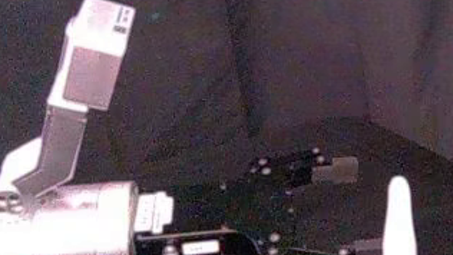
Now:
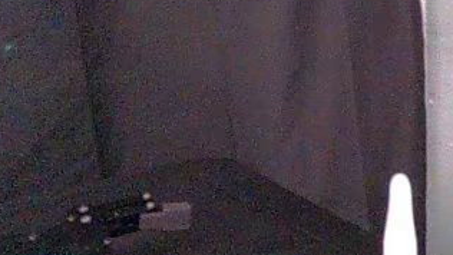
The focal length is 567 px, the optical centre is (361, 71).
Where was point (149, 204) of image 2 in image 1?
[319, 158]
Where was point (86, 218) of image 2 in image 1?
[266, 170]
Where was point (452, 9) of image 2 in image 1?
out of view
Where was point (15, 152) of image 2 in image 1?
[175, 111]
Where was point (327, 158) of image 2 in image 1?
out of view
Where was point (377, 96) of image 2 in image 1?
out of view
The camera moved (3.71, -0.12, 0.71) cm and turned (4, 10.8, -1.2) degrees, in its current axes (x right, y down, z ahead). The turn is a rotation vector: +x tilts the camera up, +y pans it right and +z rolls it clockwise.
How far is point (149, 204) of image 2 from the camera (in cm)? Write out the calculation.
Same point in image 1: (319, 158)
Lens distortion: small
Without the rotation = (319, 158) rotated by (-4, -10.8, 1.2) degrees = (205, 201)
Shift in x = 205 − 149 = 56 px
Pixels from centre = 205 − 361 = -156 px
Depth = (focal length × move right − pixels from centre × move ahead) ÷ shift = (567 × 3.71 − (-156) × 0.71) ÷ 56 = (2103.57 − (-110.76)) ÷ 56 = 2214.33 ÷ 56 = 39.5 cm
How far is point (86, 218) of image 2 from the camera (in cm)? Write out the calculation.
Same point in image 1: (266, 170)
Lens distortion: small
Without the rotation = (266, 170) rotated by (-4, -10.8, 1.2) degrees = (146, 214)
Shift in x = 146 − 86 = 60 px
Pixels from centre = 146 − 361 = -215 px
Depth = (focal length × move right − pixels from centre × move ahead) ÷ shift = (567 × 3.71 − (-215) × 0.71) ÷ 60 = (2103.57 − (-152.65)) ÷ 60 = 2256.22 ÷ 60 = 37.6 cm
